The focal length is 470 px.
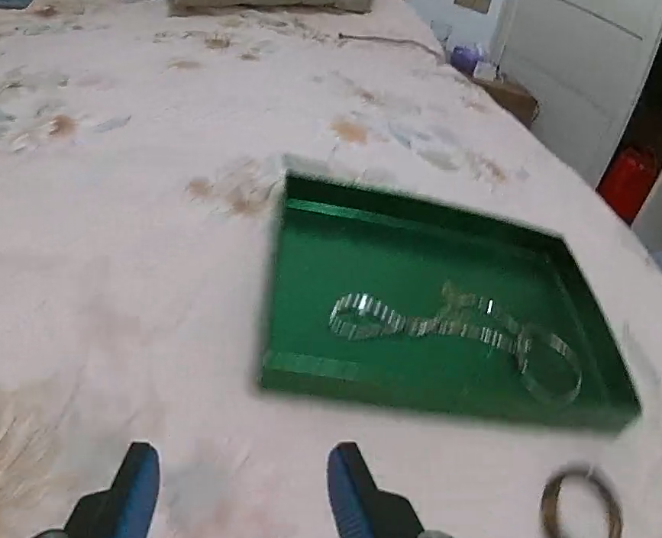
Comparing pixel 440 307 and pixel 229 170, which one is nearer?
pixel 440 307

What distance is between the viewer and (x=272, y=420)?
26.0cm

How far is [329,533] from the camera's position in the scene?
0.216 m

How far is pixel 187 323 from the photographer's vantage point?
11.72 inches

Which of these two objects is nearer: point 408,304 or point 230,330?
point 230,330

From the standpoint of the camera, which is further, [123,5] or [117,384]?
[123,5]

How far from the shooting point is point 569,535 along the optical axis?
0.803 ft

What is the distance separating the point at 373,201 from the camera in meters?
0.442

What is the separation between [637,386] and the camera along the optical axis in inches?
14.27

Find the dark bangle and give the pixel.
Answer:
(581, 522)

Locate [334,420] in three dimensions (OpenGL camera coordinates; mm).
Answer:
(3, -90, -271)

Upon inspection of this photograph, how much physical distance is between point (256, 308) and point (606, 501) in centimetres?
29.8

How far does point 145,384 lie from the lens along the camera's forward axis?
0.253m

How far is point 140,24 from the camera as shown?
897 millimetres

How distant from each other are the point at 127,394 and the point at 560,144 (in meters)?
1.682

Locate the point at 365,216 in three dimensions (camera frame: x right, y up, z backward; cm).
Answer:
(3.3, 5.0, -44.8)

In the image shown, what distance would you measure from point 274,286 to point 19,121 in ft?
1.383

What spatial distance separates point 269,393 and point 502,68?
1.944 m
